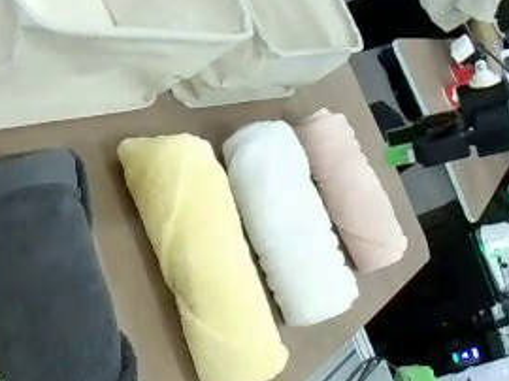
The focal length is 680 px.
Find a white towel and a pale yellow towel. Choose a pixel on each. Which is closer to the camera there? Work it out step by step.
White towel: at (281, 210), depth ≈ 66.3 cm
Pale yellow towel: at (178, 182), depth ≈ 54.6 cm
Compare the depths: 54.6 < 66.3
Closer to the camera: pale yellow towel
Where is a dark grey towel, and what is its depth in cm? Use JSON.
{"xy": [55, 346], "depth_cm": 38.3}
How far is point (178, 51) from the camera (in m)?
0.515
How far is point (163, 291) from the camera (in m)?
0.571
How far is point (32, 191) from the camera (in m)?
0.402
